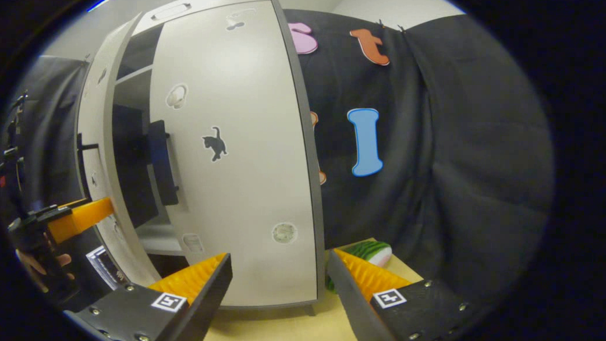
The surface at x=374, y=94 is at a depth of 66.1 cm.
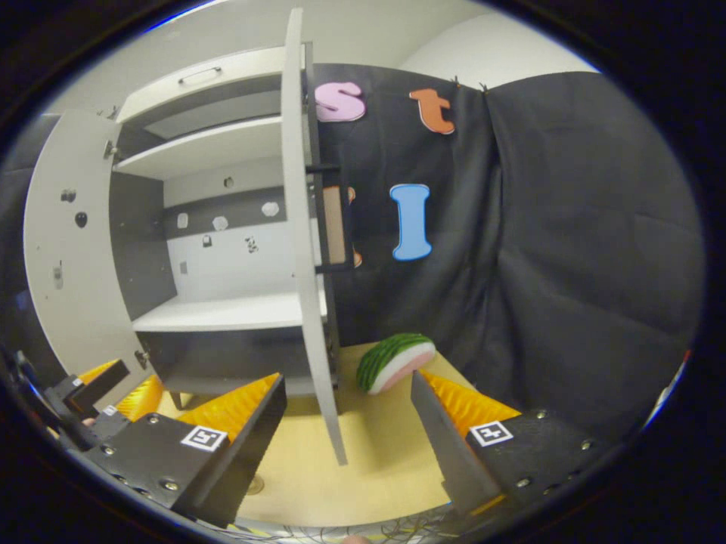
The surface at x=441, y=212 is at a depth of 79.1 cm.
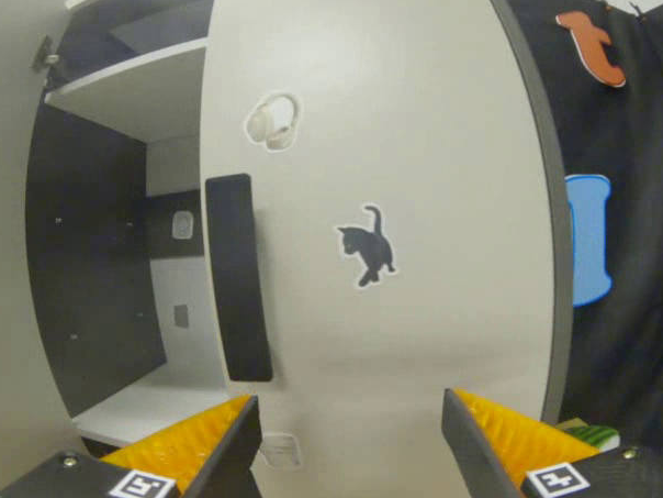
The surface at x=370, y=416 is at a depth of 23.4 cm.
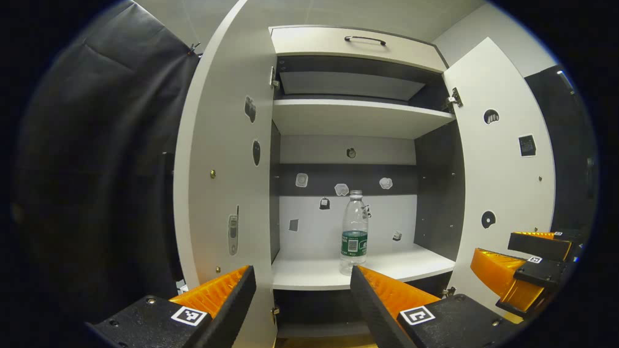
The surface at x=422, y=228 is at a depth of 58.7 cm.
